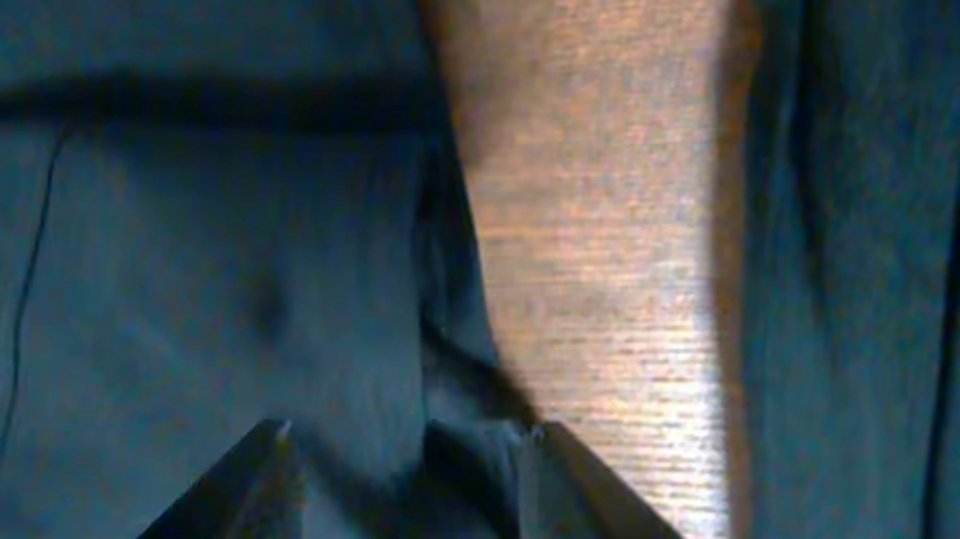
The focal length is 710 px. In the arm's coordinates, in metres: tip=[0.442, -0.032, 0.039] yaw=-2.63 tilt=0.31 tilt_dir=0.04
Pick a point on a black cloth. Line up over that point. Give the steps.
Black cloth: at (930, 258)
Spot straight below the gripper: (472, 314)
Error right in the image ≈ 0.072 m
Error up in the image ≈ 0.022 m
Image right, in the arm's axes = (cos(yaw), sin(yaw)) = (cos(-2.63), sin(-2.63)) = (-0.872, -0.490)
Image up, in the arm's axes = (-sin(yaw), cos(yaw)) = (0.490, -0.872)
Move = error right · image right + error up · image up = 0.072 · (-0.872, -0.490) + 0.022 · (0.490, -0.872) = (-0.052, -0.054) m
Goal = tip + move = (0.442, -0.032) + (-0.052, -0.054) = (0.390, -0.086) m
Distance to move = √((-0.052)² + (-0.054)²) = 0.075 m
Lined up before the move (within 0.02 m)? 0.075 ≥ 0.02, so no
